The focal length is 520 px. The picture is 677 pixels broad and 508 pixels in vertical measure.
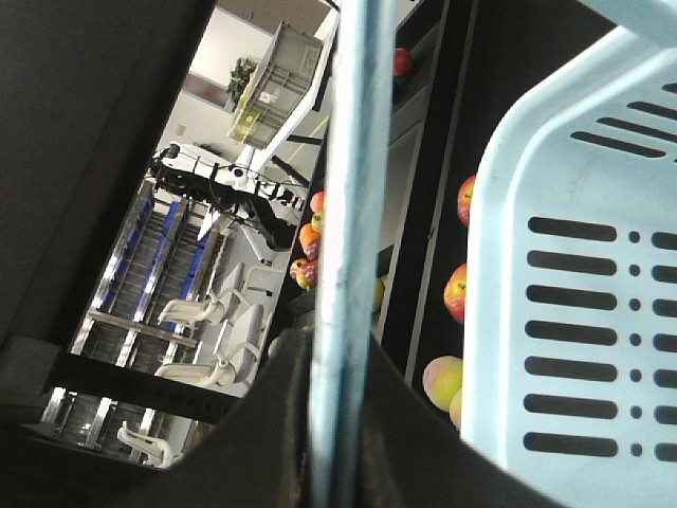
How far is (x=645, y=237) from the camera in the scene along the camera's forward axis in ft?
0.854

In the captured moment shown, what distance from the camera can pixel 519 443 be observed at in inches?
8.98

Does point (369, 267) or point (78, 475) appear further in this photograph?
point (78, 475)

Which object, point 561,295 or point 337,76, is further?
point 561,295

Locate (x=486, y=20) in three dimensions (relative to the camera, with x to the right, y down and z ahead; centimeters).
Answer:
(31.7, -41.6, 104.4)

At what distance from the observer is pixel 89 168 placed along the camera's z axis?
1.263 ft

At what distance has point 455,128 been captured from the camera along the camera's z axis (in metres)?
0.957

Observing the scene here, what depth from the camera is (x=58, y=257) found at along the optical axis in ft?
1.205

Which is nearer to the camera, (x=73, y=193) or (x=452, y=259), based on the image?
(x=73, y=193)

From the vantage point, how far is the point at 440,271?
0.852 m

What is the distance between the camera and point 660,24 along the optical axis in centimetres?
16.0

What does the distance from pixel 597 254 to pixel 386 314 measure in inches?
26.76

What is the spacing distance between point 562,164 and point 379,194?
179mm

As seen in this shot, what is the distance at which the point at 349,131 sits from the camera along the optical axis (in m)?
0.082

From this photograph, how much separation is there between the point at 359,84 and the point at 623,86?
0.466 feet

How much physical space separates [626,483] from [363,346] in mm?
219

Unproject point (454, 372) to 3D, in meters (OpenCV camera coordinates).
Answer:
(0.178, 0.196, 0.731)

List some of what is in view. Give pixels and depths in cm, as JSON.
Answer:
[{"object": "basket wall", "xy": [570, 318], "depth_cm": 24.7}]
